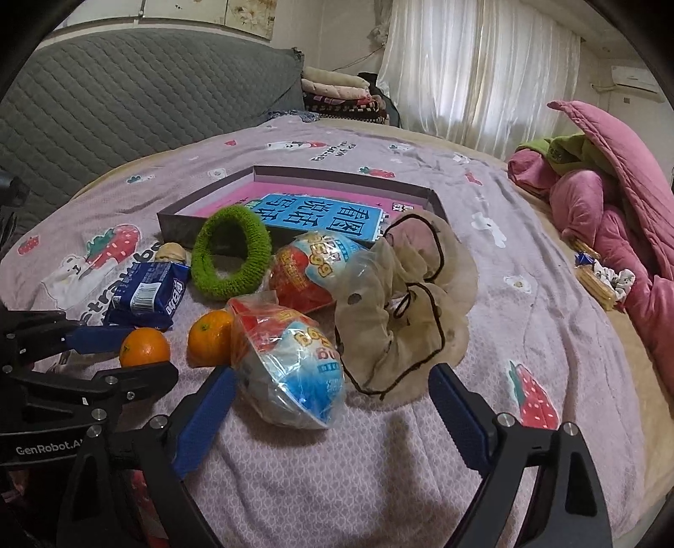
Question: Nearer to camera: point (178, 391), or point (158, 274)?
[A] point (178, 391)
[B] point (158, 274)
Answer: A

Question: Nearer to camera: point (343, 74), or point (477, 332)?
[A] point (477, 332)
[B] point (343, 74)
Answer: A

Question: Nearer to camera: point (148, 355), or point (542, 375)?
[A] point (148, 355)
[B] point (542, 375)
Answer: A

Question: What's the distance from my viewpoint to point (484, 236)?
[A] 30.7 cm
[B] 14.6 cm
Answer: A

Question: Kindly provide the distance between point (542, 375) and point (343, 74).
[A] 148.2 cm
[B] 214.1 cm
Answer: B

